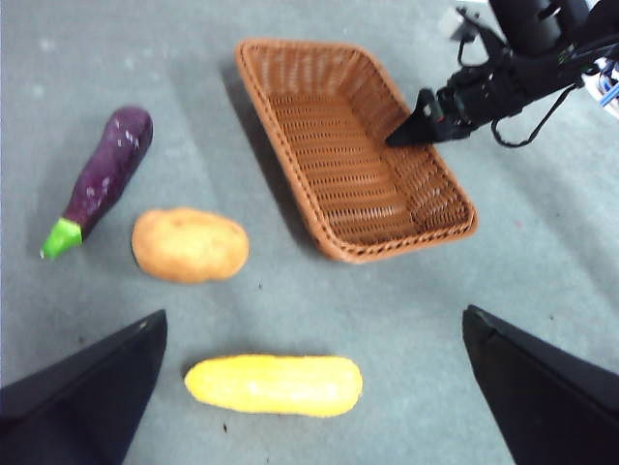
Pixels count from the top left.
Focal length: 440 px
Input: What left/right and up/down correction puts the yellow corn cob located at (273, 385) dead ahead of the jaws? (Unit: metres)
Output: 0.031 meters left and 0.142 meters down, roughly.
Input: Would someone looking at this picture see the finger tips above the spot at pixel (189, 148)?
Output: Nope.
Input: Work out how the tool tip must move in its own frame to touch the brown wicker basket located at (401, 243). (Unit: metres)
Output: The gripper should go 0.079 meters right, 0.080 meters down and 0.264 meters forward.
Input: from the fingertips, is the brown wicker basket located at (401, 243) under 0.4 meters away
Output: yep
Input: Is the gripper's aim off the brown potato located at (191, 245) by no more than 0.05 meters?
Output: nope
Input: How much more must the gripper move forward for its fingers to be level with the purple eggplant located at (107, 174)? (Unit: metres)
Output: Estimated 0.249 meters.
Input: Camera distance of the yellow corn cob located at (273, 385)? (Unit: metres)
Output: About 0.318 meters from the camera.
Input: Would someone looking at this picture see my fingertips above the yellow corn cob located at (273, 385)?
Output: Yep.
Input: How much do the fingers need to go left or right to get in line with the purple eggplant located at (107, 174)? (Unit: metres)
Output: Around 0.175 meters left.
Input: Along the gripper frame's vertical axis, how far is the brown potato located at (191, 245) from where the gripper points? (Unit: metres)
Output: The gripper's vertical error to the brown potato located at (191, 245), expressed in its own frame, is 0.056 meters down.
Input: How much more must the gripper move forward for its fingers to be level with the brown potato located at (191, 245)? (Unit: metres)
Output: Close to 0.201 meters.
